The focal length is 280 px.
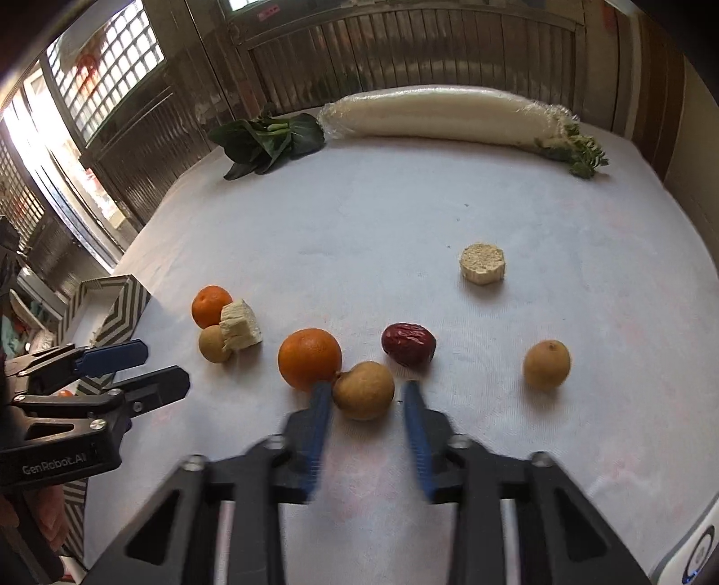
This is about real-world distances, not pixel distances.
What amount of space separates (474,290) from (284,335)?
12.0 centimetres

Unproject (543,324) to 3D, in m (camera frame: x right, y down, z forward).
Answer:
(0.104, 0.003, 0.134)

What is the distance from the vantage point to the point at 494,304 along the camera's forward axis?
148mm

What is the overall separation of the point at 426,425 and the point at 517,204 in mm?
195

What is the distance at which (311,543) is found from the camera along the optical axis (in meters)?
0.100

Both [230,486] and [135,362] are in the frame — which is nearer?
[230,486]

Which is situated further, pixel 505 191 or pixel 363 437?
pixel 505 191

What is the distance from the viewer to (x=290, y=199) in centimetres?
25.4

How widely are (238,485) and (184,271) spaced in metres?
0.249

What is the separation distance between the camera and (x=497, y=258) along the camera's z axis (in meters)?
0.145

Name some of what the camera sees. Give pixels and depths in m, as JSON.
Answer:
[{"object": "greens", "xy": [265, 142], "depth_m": 0.292}, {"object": "radish", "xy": [450, 115], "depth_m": 0.229}, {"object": "longan", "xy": [363, 390], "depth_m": 0.116}, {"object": "tabletop", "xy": [450, 216], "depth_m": 0.193}]

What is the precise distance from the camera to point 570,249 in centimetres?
15.5

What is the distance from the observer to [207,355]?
158 millimetres

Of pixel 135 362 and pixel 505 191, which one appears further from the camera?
pixel 505 191

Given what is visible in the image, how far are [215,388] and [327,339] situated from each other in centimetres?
9.0

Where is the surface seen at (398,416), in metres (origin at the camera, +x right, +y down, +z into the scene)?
(0.018, 0.047, 0.128)

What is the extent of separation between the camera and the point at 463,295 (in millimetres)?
156

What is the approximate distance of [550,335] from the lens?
13.0 cm
